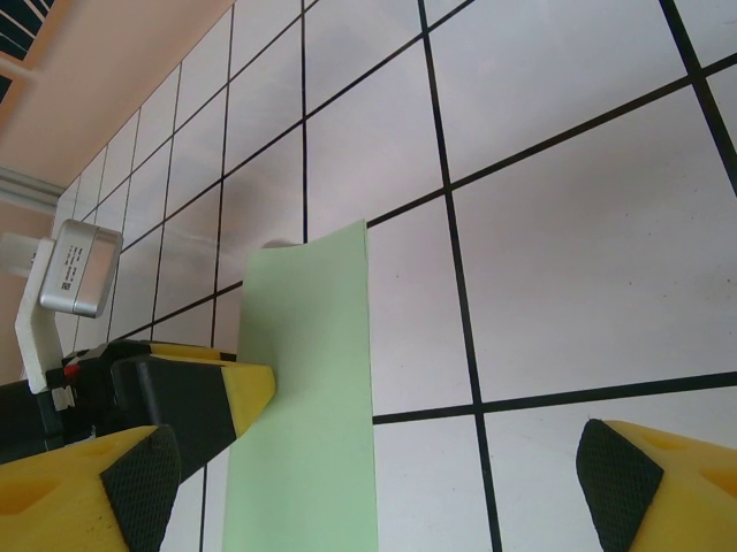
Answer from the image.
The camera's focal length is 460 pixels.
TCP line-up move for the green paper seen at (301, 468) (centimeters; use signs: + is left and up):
(+4, -12)
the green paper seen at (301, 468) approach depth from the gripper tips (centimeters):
10
